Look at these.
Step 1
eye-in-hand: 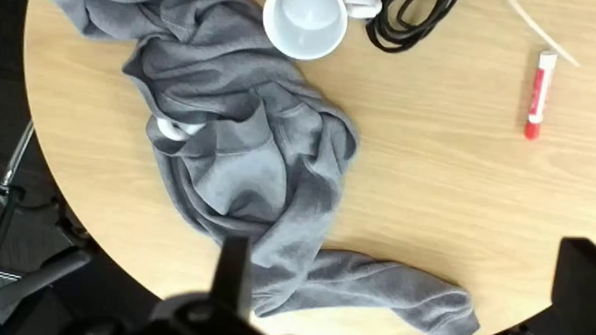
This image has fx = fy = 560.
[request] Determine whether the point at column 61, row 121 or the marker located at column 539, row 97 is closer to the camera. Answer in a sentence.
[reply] Between the marker located at column 539, row 97 and the point at column 61, row 121, the nearer to the camera turns out to be the marker located at column 539, row 97.
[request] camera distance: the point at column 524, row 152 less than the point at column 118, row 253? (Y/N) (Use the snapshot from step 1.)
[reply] Y
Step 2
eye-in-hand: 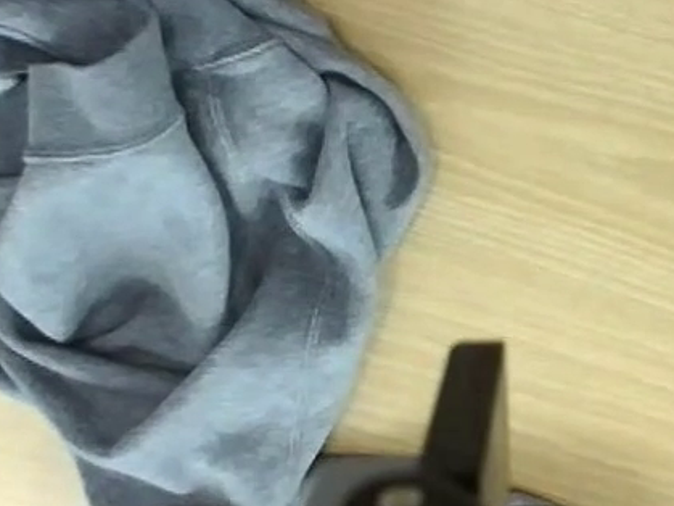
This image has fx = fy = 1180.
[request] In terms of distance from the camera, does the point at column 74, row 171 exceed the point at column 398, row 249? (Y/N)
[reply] N
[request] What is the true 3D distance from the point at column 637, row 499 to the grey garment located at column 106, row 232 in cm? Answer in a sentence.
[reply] The point at column 637, row 499 and the grey garment located at column 106, row 232 are 36.3 cm apart.
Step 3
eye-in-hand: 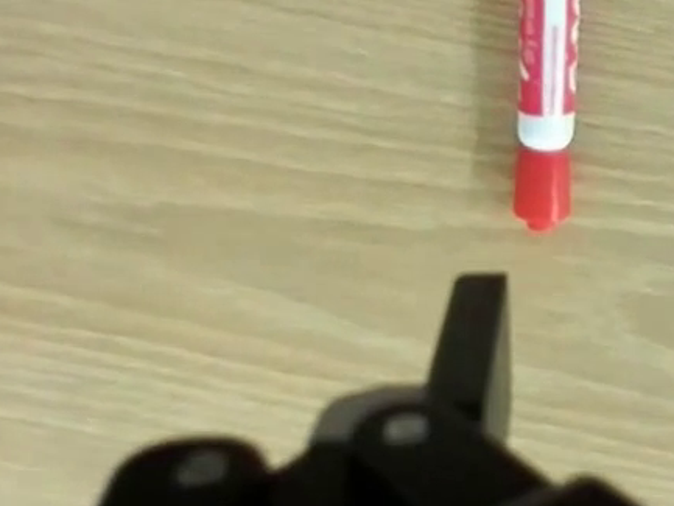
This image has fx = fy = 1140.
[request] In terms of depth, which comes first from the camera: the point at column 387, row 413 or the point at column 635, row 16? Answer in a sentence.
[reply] Looking at the point at column 387, row 413 and the point at column 635, row 16, what sits nearer the lens is the point at column 387, row 413.
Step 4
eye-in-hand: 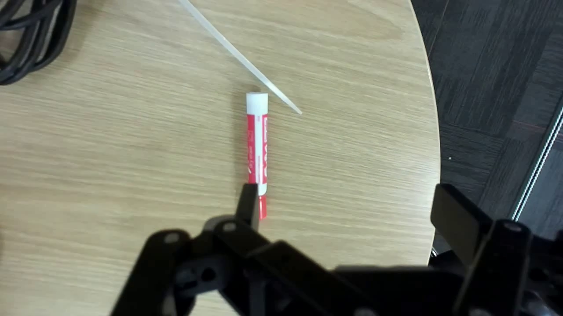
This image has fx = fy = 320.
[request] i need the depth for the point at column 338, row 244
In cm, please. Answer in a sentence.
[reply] The camera sees the point at column 338, row 244 at a depth of 33.9 cm.
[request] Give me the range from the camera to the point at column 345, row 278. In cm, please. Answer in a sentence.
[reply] Looking through the camera, the point at column 345, row 278 is about 8.9 cm away.
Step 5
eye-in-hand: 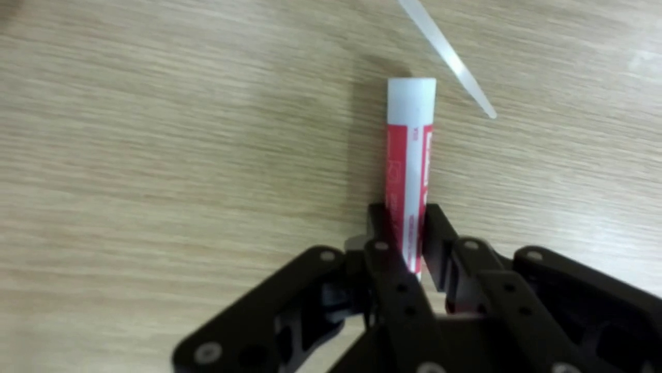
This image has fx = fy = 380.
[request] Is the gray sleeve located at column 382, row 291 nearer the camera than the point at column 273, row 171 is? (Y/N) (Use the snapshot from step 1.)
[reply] N
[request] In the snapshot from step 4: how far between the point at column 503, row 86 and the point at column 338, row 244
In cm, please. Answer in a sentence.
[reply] distance from the point at column 503, row 86 to the point at column 338, row 244 is roughly 110.0 cm
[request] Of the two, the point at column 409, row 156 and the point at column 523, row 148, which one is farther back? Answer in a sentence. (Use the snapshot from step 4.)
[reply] Measured from the camera, the farther of the point at column 409, row 156 and the point at column 523, row 148 is the point at column 523, row 148.
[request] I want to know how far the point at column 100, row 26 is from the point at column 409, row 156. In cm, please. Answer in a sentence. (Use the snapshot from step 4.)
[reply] Taking depth into account, the point at column 100, row 26 and the point at column 409, row 156 are 29.6 cm apart.
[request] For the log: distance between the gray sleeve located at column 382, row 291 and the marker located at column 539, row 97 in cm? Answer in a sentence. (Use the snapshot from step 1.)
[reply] The estimated distance from the marker located at column 539, row 97 to the gray sleeve located at column 382, row 291 is 37.1 cm.
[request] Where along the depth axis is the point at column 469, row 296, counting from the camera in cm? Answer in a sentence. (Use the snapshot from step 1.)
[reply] Measured from the camera, the point at column 469, row 296 is 88.6 cm away.
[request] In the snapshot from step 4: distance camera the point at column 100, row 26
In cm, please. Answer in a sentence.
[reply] The point at column 100, row 26 lies at roughly 25.3 cm from the camera.
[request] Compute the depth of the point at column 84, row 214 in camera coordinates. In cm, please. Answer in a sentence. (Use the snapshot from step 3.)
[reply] The z-distance from the camera to the point at column 84, row 214 is 37.0 cm.
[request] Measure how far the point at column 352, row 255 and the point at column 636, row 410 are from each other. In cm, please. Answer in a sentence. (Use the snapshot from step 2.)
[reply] The point at column 352, row 255 and the point at column 636, row 410 are 21.8 cm apart.
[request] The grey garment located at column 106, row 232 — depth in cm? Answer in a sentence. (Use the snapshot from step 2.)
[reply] Looking through the camera, the grey garment located at column 106, row 232 is about 62.8 cm away.
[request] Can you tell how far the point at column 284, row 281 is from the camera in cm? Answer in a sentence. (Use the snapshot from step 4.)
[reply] The camera is separated from the point at column 284, row 281 by 8.2 cm.
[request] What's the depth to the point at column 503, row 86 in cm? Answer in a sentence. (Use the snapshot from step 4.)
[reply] The camera sees the point at column 503, row 86 at a depth of 111.6 cm.
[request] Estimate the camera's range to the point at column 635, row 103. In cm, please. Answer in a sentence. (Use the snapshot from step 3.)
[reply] The point at column 635, row 103 appears at a camera distance of 34.2 cm.
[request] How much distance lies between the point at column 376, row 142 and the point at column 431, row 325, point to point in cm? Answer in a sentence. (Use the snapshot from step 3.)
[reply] The distance separating the point at column 376, row 142 and the point at column 431, row 325 is roughly 6.6 cm.
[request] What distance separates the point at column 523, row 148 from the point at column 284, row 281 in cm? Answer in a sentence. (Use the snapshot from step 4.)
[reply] The estimated distance from the point at column 284, row 281 to the point at column 523, row 148 is 142.4 cm.
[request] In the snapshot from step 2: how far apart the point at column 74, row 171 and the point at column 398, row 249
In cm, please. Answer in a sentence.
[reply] Measured point to point, the point at column 74, row 171 and the point at column 398, row 249 are 18.9 cm apart.
